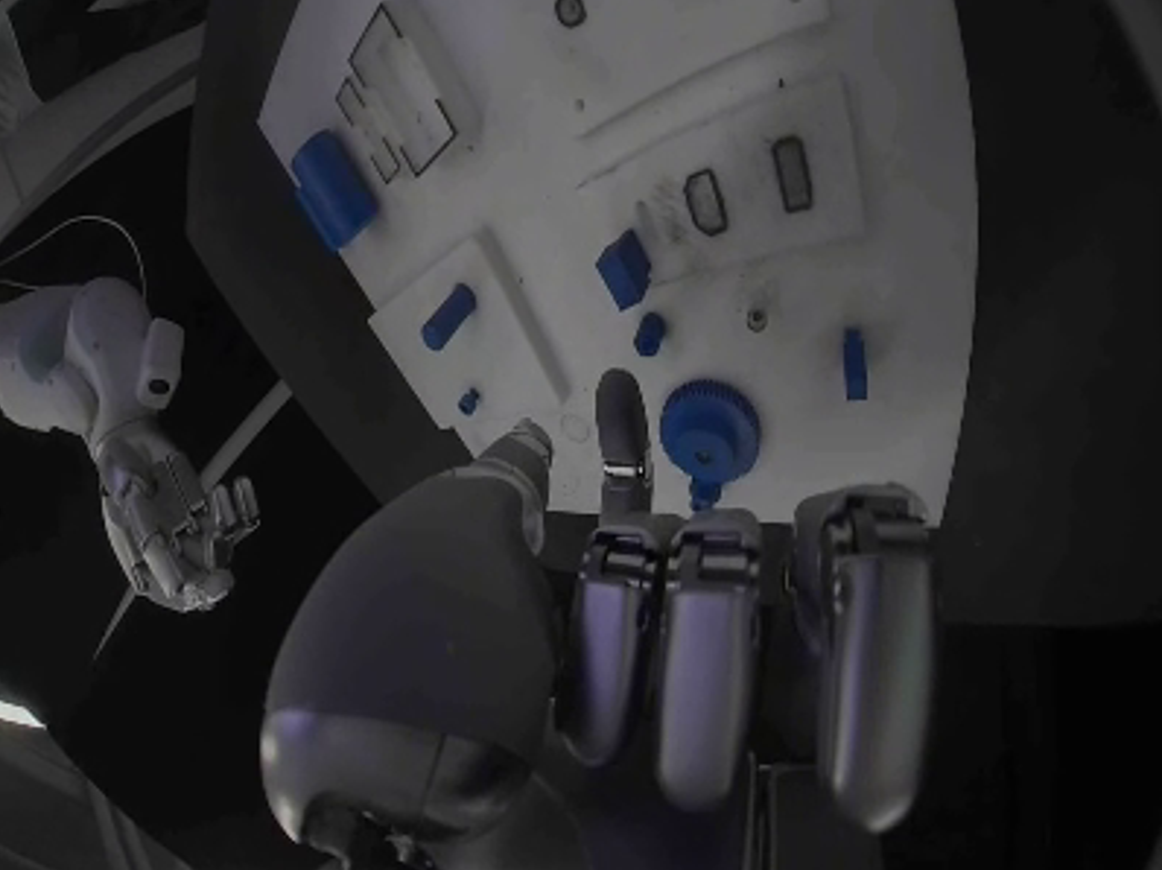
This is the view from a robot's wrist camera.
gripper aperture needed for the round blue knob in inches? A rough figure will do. The span of the round blue knob from edge to edge is 2 inches.
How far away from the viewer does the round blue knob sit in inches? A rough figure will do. In camera coordinates, the round blue knob has a depth of 8 inches.
